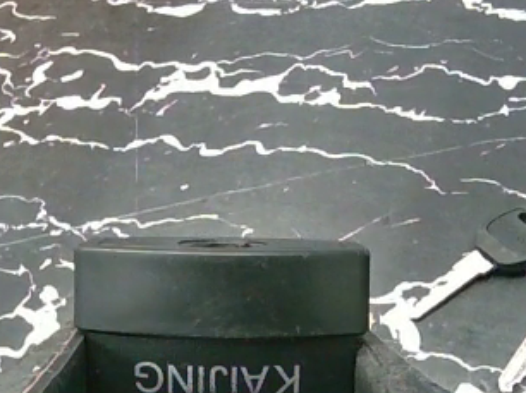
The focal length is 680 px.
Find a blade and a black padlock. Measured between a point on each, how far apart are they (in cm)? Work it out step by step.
Blade: at (473, 265), depth ≈ 21.3 cm
Black padlock: at (220, 342), depth ≈ 12.3 cm
Gap in the image plane ≈ 8.0 cm
Depth gap = 21.3 − 12.3 = 9.0 cm
Straight-line distance = √(gap in the image plane² + depth gap²) = √(8.0² + 9.0²) = 12.0 cm
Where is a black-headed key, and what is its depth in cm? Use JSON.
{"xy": [511, 244], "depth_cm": 20.9}
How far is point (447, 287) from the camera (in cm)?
21.2
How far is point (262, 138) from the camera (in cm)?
27.3
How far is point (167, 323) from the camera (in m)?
0.12
